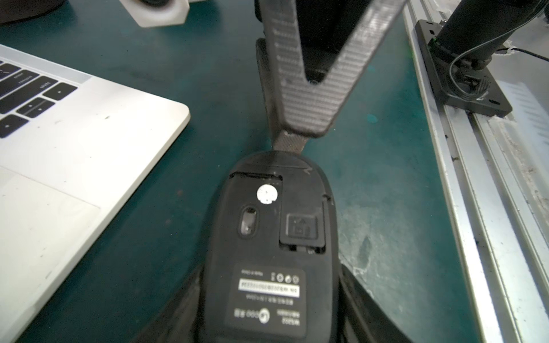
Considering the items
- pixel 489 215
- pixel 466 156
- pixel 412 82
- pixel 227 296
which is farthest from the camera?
pixel 412 82

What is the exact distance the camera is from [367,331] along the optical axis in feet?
0.206

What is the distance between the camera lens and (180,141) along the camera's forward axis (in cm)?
14.1

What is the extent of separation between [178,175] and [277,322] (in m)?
0.098

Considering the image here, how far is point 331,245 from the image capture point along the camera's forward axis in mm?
81

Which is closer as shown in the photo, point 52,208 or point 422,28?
point 52,208

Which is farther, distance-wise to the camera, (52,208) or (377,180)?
(377,180)

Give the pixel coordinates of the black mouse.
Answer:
(268,237)

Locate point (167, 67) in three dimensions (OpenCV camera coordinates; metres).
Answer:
(-0.101, -0.090, 0.186)

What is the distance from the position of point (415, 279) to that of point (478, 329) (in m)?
0.033

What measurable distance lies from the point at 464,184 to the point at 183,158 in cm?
21.3

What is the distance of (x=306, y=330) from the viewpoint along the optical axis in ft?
0.213

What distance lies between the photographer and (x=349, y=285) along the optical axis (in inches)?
3.08

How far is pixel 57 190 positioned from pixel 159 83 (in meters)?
0.108

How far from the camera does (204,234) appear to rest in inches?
4.22

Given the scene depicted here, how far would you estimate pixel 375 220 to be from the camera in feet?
0.404

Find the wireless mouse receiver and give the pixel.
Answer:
(302, 229)

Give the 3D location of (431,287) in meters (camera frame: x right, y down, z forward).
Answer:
(0.088, 0.062, 0.106)

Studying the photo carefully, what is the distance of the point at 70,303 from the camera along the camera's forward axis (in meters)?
0.086
